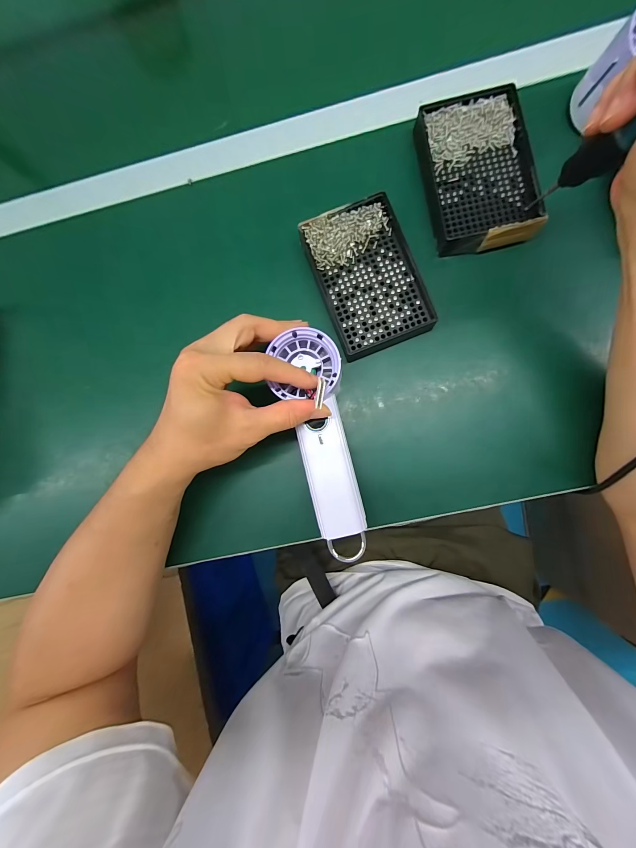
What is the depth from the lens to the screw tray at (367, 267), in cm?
28.4
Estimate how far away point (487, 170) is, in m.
0.27
